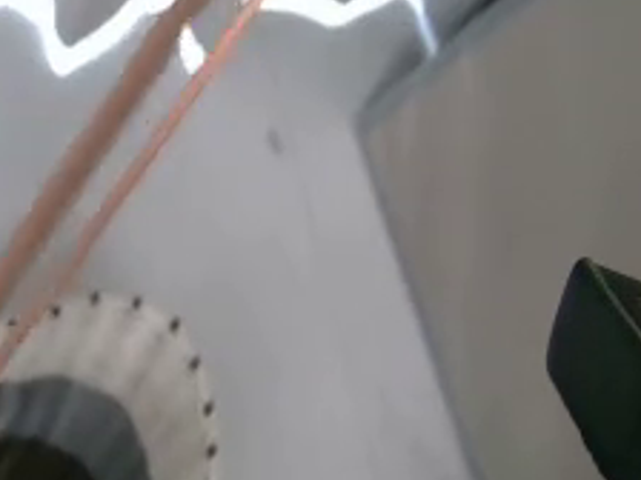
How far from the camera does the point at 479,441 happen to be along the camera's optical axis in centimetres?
127.3

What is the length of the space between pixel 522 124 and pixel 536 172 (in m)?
0.063

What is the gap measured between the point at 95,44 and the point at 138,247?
11.71 inches

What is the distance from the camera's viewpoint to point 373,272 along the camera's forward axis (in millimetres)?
1342

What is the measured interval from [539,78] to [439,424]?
46.9 cm

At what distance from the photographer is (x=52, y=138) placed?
119.2 cm

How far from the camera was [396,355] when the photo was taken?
1310mm

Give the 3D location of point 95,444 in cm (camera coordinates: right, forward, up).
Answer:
(-21.7, 86.0, -19.8)

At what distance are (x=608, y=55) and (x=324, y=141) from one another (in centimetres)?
41.9

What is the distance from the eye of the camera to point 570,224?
114.8 centimetres

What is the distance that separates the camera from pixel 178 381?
701 millimetres

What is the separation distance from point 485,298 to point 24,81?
67.0 cm

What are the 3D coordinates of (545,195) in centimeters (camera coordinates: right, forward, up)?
(25.8, 117.2, 5.0)

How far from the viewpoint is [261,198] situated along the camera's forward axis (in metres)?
1.304

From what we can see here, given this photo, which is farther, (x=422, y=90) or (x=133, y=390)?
(x=422, y=90)

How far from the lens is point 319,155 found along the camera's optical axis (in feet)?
4.500

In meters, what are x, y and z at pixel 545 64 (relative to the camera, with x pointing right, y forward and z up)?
(0.254, 1.171, 0.204)

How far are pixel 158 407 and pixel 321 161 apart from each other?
0.687 meters

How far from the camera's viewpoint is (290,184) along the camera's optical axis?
1.332m
